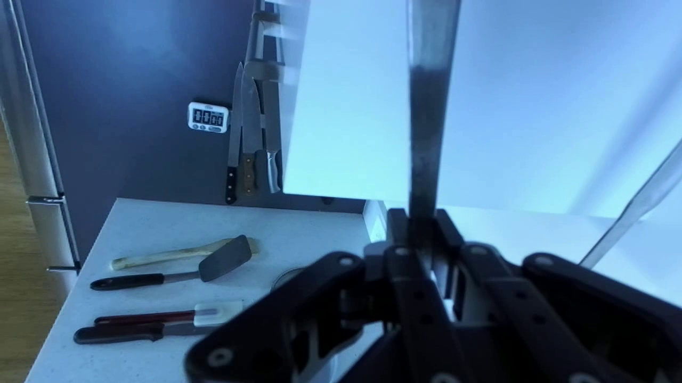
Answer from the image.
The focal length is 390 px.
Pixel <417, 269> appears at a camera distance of 116 millimeters.
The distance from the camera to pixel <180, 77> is 849 millimeters.
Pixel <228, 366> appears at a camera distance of 81 millimeters.
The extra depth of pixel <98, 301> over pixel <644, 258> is 381 millimeters.
